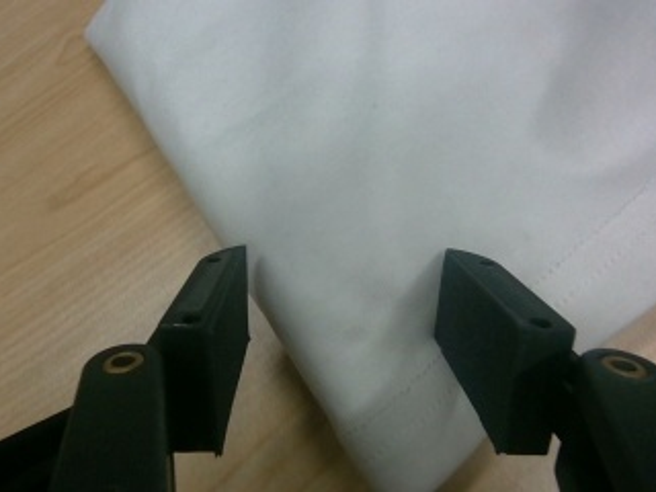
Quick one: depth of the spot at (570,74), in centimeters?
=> 10
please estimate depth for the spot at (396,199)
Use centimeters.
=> 10
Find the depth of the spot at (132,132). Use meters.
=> 0.15
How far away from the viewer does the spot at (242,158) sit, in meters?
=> 0.10
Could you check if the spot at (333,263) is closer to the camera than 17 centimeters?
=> Yep.
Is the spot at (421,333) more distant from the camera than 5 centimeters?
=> Yep.
